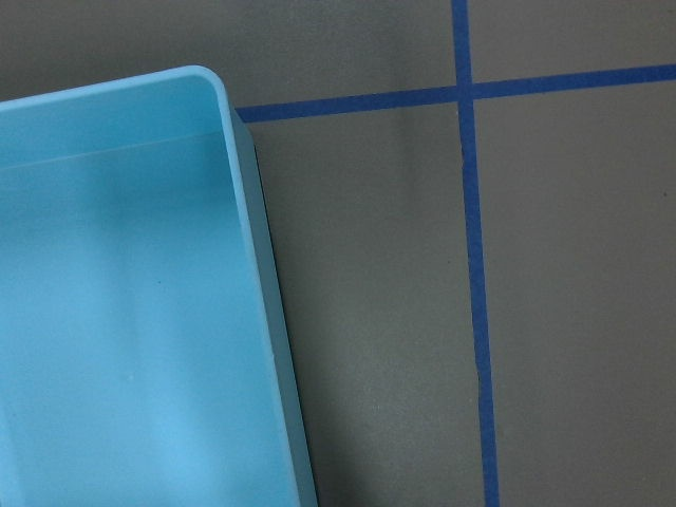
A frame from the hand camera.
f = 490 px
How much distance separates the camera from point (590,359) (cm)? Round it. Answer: 33 cm
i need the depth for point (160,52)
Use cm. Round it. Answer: 32 cm
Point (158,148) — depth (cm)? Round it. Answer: 32 cm
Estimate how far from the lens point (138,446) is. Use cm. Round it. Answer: 34 cm
